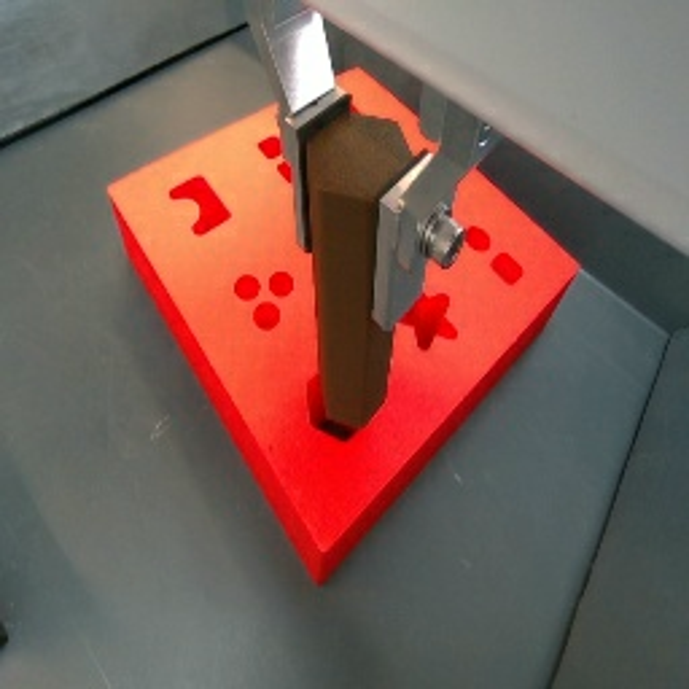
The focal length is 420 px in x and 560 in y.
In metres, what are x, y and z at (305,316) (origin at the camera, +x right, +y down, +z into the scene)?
(-0.018, -0.012, 0.244)

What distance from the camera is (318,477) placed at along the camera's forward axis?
202 mm

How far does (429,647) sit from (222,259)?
202 mm

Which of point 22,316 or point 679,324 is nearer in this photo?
point 22,316

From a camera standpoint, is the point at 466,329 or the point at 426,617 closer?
the point at 426,617

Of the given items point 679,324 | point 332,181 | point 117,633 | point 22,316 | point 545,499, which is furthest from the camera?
point 679,324

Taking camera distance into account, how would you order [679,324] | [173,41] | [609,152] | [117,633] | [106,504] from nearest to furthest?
1. [609,152]
2. [117,633]
3. [106,504]
4. [679,324]
5. [173,41]

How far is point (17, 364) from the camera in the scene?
0.882ft

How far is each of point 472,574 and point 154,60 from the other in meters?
0.454

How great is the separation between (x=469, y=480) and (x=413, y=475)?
4.1 cm

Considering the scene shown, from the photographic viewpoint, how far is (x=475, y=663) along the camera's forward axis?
217mm

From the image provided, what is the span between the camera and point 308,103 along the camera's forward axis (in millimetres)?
131

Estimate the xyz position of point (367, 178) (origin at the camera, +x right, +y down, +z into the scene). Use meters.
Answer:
(0.009, -0.036, 0.122)

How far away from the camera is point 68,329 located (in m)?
0.284

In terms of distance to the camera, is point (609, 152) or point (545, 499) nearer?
point (609, 152)

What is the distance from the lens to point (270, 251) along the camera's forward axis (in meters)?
0.264

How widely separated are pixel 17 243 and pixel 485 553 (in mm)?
367

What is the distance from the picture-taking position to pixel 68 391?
26.4 centimetres

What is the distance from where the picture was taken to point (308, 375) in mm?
227

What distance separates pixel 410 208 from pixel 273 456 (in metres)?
0.126

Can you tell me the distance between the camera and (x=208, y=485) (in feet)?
0.806

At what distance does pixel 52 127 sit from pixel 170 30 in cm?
14.3

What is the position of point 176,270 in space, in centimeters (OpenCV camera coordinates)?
(-9.6, -3.3, 25.0)
